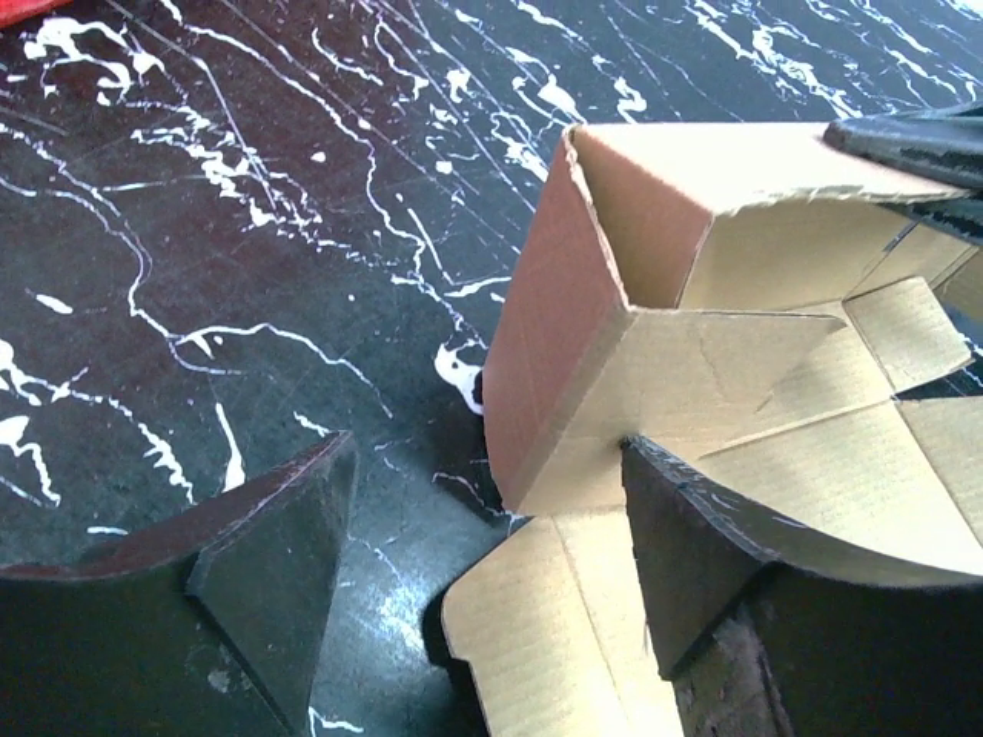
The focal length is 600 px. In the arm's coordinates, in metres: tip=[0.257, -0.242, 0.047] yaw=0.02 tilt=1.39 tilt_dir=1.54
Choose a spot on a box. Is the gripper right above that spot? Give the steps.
Box: pixel (787, 361)
Going straight down, the gripper lands at: (452, 498)
Gap right in the picture ≈ 0.061 m
Gap up in the picture ≈ 0.015 m
Picture right, in the arm's axes = (cos(yaw), sin(yaw)) = (cos(0.02), sin(0.02)) = (1.000, 0.020)
Picture up, in the arm's axes = (-sin(yaw), cos(yaw)) = (-0.020, 1.000)
Move = gap right × picture right + gap up × picture up = 0.061 × (1.000, 0.020) + 0.015 × (-0.020, 1.000) = (0.061, 0.016) m
Target = tip + move = (0.257, -0.242) + (0.061, 0.016) = (0.318, -0.226) m
Length of the move = √(0.061² + 0.016²) = 0.063 m
Lined up (within 0.02 m)? 0.063 ≥ 0.02, so no
